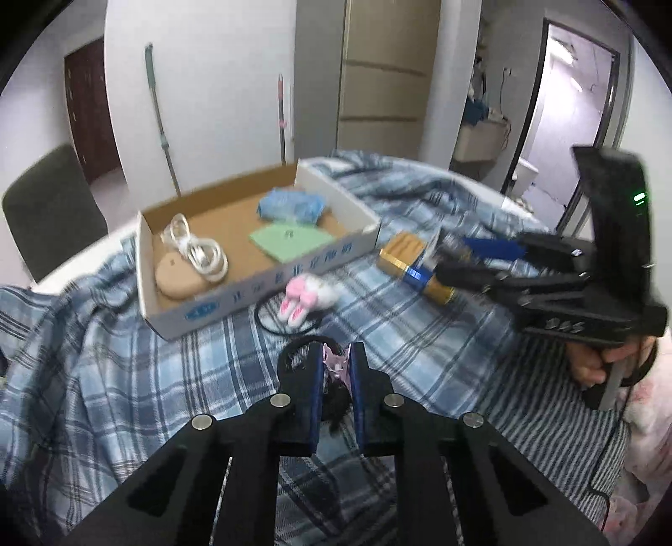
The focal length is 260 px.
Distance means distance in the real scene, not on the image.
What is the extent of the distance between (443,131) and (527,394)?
1.660m

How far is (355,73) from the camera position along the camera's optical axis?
76.2cm

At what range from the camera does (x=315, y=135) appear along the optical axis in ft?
3.660

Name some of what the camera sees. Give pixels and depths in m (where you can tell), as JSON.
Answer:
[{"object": "white cable", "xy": [198, 248]}, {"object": "green sheet", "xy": [290, 240], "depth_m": 0.283}, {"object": "pink-white plush hair tie", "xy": [309, 296]}, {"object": "cardboard box", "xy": [273, 277], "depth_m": 0.219}, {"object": "blue tissue pack", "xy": [292, 204], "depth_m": 0.294}]

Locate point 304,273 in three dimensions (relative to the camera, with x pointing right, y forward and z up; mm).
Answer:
(-29, 241, 10)

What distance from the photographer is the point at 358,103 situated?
873mm

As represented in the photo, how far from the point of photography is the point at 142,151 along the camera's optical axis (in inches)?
34.13

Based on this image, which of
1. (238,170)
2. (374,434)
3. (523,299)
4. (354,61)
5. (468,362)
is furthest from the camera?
(238,170)

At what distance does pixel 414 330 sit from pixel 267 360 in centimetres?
13.0

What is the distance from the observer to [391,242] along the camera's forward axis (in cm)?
27.4

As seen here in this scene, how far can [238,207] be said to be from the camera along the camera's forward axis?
1.086ft

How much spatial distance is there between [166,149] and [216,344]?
124.5cm

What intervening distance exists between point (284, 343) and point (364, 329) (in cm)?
6.9

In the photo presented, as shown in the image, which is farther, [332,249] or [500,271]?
[332,249]

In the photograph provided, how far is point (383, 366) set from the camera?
0.644 feet

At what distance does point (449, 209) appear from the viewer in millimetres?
347

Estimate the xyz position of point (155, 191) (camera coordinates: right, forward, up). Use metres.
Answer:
(-0.942, 1.043, 0.481)

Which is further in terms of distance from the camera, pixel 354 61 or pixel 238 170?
pixel 238 170
